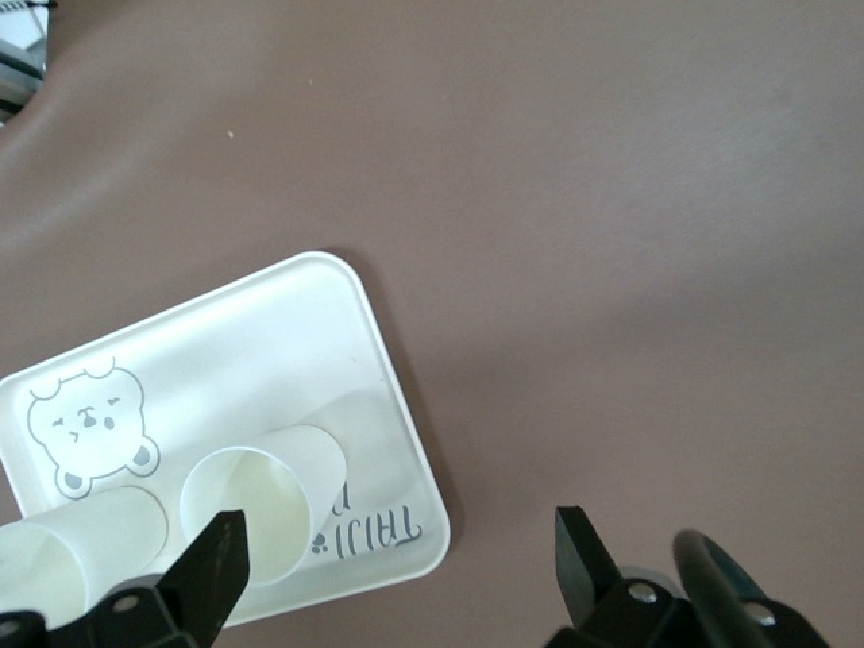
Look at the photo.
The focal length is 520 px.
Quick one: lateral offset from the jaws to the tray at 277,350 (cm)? Left 9.3 centimeters.
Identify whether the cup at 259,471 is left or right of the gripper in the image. Left.
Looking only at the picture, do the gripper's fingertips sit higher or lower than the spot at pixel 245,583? Higher.
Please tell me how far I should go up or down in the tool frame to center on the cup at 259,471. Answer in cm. Down 5.5 centimeters.
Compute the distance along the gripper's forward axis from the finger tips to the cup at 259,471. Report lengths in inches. About 6.7 inches.
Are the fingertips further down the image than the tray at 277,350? Yes.
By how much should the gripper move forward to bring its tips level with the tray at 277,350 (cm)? About 19.1 centimeters.
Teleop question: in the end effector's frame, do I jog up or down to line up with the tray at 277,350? Up.
